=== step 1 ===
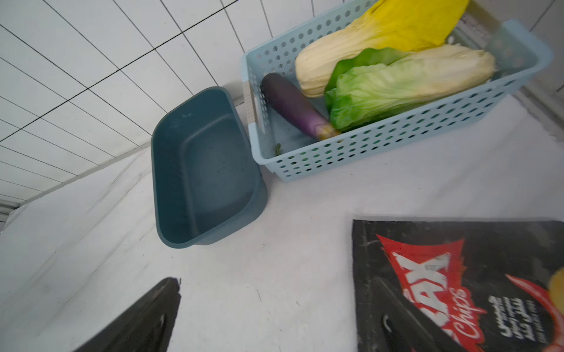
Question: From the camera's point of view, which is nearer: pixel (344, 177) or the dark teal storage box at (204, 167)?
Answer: pixel (344, 177)

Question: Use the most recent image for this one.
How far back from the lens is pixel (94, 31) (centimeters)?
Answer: 29.2

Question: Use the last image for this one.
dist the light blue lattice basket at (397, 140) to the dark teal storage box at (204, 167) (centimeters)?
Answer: 31.9

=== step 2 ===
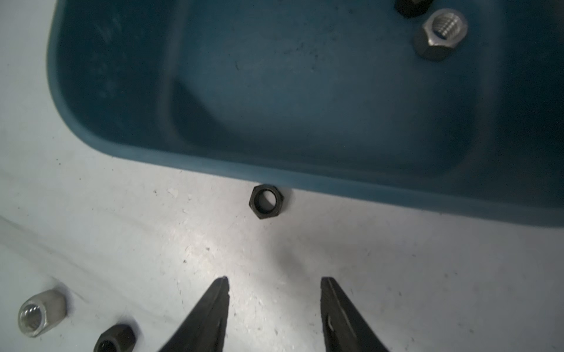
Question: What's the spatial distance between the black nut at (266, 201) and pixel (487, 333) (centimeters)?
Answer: 14.7

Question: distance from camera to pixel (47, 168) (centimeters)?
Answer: 15.8

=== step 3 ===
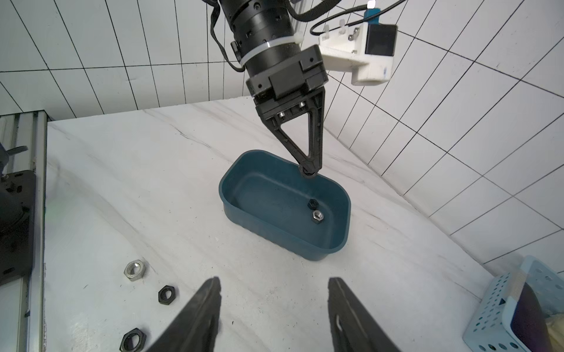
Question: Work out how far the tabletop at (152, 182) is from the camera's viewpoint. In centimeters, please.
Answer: 40.9

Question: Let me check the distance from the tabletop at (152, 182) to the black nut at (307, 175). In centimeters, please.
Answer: 34.2

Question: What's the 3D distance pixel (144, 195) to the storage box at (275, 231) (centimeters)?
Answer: 26.5

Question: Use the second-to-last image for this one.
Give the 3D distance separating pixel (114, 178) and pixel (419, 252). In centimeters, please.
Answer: 21.8

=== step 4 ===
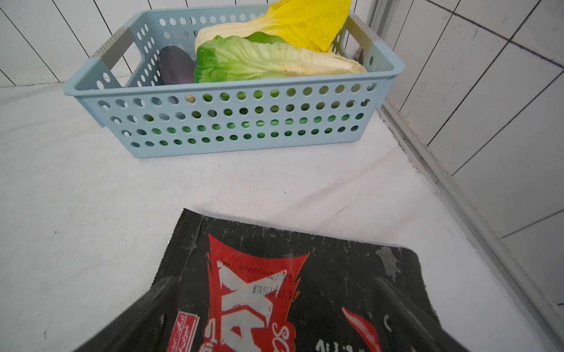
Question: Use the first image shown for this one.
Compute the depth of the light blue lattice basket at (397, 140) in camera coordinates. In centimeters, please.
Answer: 24.8

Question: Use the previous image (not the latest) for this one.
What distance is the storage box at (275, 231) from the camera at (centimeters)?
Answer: 33.7

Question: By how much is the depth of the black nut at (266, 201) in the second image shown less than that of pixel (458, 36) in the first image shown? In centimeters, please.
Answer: 10.5

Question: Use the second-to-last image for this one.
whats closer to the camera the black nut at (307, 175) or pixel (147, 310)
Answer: black nut at (307, 175)

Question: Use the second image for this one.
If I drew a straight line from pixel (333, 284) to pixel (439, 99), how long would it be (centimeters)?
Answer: 12.9

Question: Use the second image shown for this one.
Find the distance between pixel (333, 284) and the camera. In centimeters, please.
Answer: 8.7

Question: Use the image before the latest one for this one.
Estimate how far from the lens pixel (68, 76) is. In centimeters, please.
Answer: 46.6

